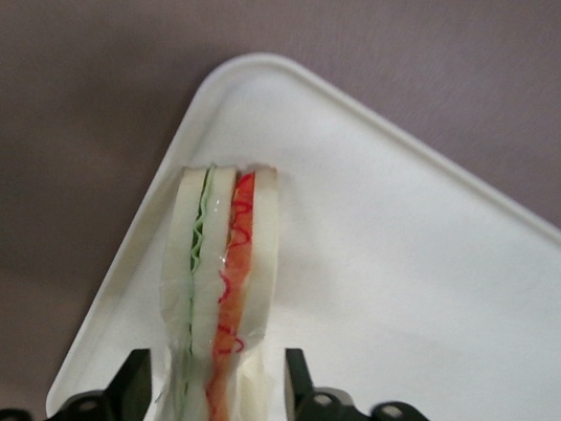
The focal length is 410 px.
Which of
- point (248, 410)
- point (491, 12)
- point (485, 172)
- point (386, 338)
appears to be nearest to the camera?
point (248, 410)

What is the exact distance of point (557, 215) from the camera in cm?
21.4

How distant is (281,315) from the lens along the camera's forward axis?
0.23 m

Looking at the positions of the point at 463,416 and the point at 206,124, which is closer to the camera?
the point at 206,124

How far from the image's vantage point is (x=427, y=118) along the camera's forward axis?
20.0cm

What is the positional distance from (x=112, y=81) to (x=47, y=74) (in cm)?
3.2

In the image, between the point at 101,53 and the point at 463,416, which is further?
the point at 463,416

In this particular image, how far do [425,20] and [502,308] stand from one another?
0.16 metres

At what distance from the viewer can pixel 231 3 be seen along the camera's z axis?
18.5 centimetres

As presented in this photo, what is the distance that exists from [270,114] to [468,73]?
95 millimetres

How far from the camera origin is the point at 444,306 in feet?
0.75

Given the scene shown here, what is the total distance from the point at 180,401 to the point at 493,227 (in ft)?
0.57

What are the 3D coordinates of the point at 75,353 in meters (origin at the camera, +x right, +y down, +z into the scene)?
(-0.123, 0.086, 0.239)

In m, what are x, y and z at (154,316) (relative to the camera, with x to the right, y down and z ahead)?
(-0.073, 0.061, 0.232)

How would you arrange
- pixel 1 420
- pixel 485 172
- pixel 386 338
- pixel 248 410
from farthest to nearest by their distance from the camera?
pixel 386 338, pixel 485 172, pixel 248 410, pixel 1 420

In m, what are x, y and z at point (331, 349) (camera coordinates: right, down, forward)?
(0.030, 0.082, 0.238)

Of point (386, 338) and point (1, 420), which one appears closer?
point (1, 420)

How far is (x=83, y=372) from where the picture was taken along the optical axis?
243 mm

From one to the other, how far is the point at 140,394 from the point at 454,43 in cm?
19.8

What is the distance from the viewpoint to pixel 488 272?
0.732ft

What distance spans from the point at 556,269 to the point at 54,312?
0.28 meters

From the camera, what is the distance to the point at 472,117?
20.0cm

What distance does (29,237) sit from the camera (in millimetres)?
219
